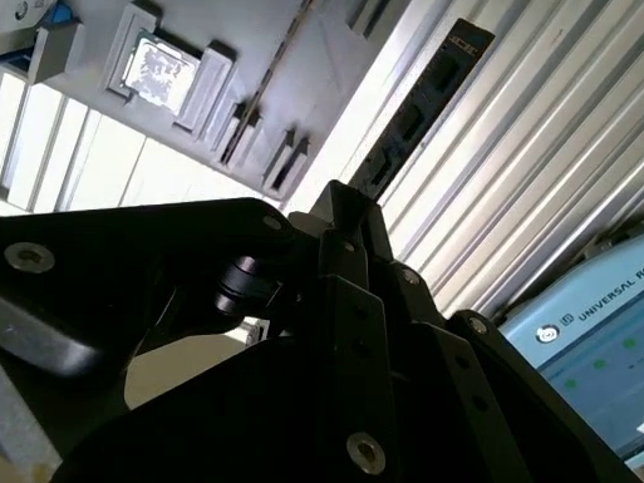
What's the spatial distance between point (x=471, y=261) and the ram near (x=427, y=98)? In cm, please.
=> They're about 26 centimetres apart.
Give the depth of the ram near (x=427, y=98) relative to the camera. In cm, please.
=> Its depth is about 14 centimetres.
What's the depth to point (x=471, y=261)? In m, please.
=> I'd estimate 0.38 metres.
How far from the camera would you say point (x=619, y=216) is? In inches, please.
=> Roughly 14 inches from the viewpoint.
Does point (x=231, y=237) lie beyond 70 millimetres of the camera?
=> yes
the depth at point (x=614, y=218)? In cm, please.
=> Depth: 36 centimetres.
